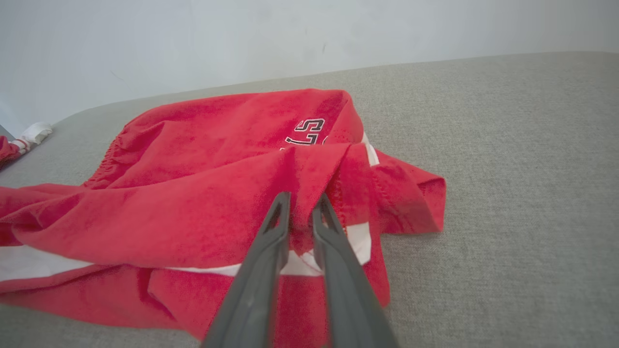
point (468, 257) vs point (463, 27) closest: Point (468, 257)
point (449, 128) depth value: 7.7 inches
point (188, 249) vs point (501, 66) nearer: Point (188, 249)
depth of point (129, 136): 8.4 inches
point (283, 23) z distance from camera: 18.7 inches
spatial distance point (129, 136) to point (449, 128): 11.1 inches
